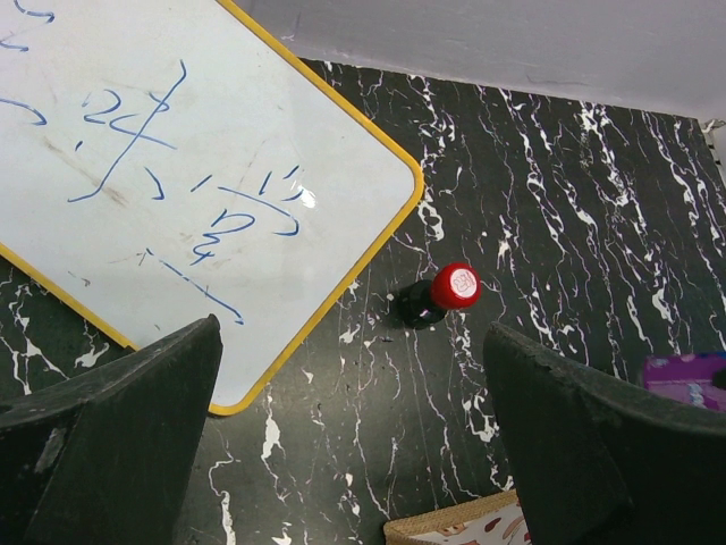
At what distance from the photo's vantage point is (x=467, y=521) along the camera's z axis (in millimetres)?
351

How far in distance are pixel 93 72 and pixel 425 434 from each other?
13.75 inches

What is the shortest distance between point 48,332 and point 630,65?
689 millimetres

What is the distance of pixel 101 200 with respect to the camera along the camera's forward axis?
27.3 cm

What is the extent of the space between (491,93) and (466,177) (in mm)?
138

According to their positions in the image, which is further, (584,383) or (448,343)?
(448,343)

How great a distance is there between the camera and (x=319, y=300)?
0.931ft

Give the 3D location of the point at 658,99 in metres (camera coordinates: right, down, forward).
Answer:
(0.445, -0.258, 0.643)

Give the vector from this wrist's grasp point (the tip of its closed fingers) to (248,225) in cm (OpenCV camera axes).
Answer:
(-6.4, -5.0, 12.8)

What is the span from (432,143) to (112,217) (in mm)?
326

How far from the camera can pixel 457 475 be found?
36.8 cm

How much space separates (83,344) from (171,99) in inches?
6.80

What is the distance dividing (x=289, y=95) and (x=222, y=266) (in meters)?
0.11

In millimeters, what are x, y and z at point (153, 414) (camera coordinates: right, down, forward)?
(-47, 33, 104)

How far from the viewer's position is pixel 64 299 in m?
0.28

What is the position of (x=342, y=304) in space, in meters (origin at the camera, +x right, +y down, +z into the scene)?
(-0.011, 0.025, 0.379)

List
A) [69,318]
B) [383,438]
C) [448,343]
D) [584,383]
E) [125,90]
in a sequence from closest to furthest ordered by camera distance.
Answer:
1. [584,383]
2. [125,90]
3. [69,318]
4. [383,438]
5. [448,343]

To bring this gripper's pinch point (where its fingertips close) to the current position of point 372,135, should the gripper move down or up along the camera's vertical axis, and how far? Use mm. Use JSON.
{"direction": "up", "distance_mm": 104}

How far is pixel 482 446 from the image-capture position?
1.260 feet

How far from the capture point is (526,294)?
456 millimetres

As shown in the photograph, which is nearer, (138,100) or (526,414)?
(526,414)

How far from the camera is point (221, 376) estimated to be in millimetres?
290

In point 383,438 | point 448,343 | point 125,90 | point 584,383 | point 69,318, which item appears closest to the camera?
point 584,383

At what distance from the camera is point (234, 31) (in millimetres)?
261

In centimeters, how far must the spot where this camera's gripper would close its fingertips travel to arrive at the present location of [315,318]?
13.9

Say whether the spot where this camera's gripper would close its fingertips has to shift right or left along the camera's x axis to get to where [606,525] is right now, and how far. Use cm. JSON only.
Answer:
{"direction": "right", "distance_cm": 4.4}
